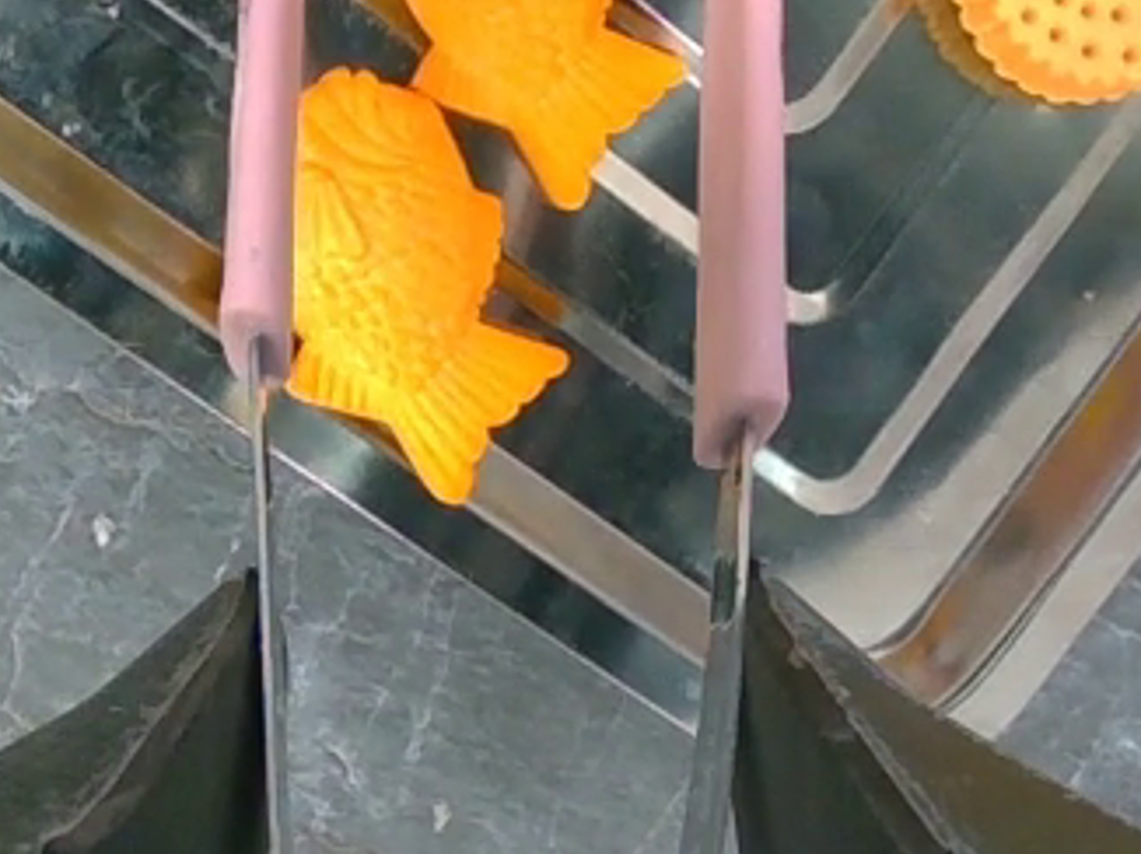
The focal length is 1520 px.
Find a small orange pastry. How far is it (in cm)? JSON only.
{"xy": [411, 362], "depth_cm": 22.0}
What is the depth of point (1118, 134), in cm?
24.9
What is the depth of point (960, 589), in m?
0.258
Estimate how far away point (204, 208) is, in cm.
23.1
